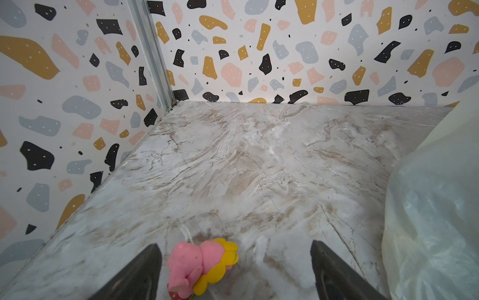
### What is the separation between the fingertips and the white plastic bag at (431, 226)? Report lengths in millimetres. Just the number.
151

